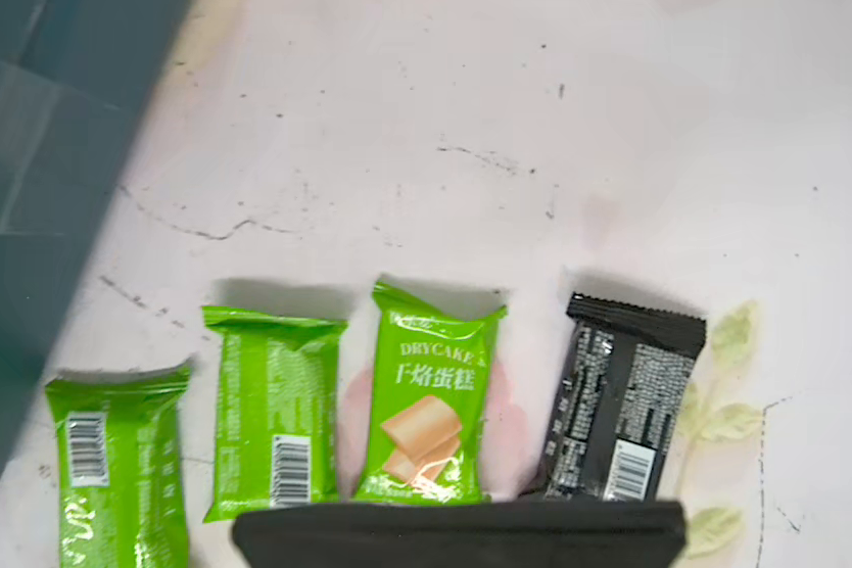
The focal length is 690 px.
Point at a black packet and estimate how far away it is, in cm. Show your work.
Pixel: (634, 346)
Opposite edges: (557, 394), (676, 421)
Span in the image = √((676 − 557)² + (421 − 394)²) = 122 px
Real span ≈ 4.4 cm
Depth = focal length × real span ÷ span in the image = 690 × 4.4 ÷ 122 = 24.9 cm
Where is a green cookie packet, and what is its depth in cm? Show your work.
Pixel: (124, 521)
Opposite edges: (61, 492), (182, 489)
Span in the image = √((182 − 61)² + (492 − 489)²) = 121 px
Real span ≈ 4.2 cm
Depth = focal length × real span ÷ span in the image = 690 × 4.2 ÷ 121 = 24.0 cm
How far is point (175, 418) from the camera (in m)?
0.26
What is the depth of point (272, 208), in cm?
26.6
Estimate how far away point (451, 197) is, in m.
0.27
